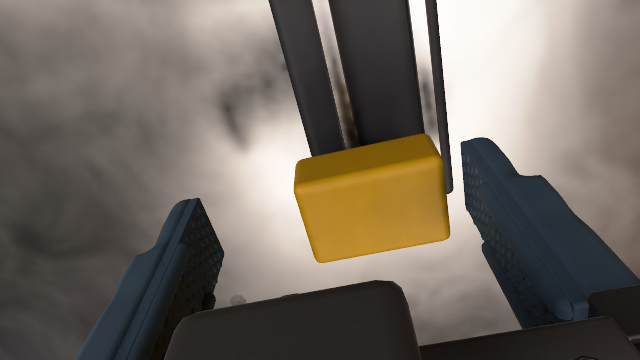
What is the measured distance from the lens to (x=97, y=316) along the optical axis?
25.8 centimetres

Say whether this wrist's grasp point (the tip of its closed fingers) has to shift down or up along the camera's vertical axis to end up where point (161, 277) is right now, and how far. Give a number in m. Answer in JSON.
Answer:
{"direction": "down", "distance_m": 0.020}

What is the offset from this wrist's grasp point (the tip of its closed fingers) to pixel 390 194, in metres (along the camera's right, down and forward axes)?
(0.018, -0.003, -0.018)

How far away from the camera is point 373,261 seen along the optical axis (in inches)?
9.35

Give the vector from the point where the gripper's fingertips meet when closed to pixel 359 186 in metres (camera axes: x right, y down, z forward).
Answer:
(0.008, -0.006, -0.020)

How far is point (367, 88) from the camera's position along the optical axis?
169 mm

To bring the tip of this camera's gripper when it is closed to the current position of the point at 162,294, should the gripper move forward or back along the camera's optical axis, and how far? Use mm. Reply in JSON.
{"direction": "back", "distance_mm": 44}

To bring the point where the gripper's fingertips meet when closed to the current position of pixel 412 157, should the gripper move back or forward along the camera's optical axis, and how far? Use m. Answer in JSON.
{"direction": "back", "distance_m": 0.021}

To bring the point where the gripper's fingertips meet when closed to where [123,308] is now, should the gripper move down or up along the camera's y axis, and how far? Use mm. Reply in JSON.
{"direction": "down", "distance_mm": 26}

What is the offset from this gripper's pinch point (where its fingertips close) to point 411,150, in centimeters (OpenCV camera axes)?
(2.5, -1.8, -1.7)

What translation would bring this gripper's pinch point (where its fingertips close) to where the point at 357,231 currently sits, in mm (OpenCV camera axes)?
(8, 10, -11)

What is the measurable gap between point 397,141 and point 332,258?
1.89 inches

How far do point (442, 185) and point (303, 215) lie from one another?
0.155 ft

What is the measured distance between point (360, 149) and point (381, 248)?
0.036m

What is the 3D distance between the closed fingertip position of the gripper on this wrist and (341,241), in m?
0.016

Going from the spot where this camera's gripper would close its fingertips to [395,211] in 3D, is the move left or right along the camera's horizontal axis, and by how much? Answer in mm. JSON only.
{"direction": "right", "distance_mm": 20}

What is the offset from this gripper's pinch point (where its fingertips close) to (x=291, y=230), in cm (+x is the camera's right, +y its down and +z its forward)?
(-2.0, 1.9, 6.8)

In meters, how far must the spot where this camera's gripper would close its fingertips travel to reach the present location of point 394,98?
0.050

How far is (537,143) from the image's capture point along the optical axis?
0.661 ft

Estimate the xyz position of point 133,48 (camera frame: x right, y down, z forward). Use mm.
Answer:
(-78, -55, 178)
